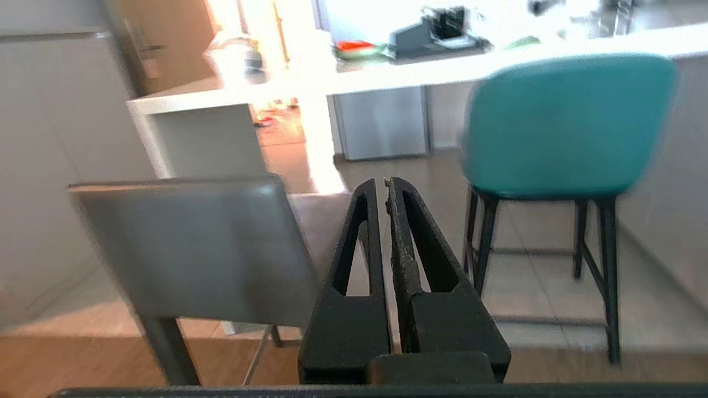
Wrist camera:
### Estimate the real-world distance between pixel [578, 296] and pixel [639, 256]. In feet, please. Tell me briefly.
The direct distance between pixel [578, 296] and pixel [639, 256] works out to 1.2 feet.

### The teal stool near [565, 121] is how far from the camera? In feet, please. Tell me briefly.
The distance from the camera to the teal stool near [565, 121] is 2.3 feet.

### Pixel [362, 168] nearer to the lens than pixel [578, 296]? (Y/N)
N

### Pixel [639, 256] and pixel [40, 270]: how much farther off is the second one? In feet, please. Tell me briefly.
Pixel [40, 270] is farther from the camera than pixel [639, 256] by 0.9 feet.

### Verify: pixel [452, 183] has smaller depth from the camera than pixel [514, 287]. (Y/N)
N

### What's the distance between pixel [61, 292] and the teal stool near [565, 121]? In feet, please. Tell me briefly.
The estimated distance from the teal stool near [565, 121] to pixel [61, 292] is 7.2 feet.

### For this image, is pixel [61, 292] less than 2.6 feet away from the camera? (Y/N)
N

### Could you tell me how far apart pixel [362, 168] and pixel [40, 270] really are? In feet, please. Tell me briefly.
The distance of pixel [362, 168] from pixel [40, 270] is about 6.2 feet.

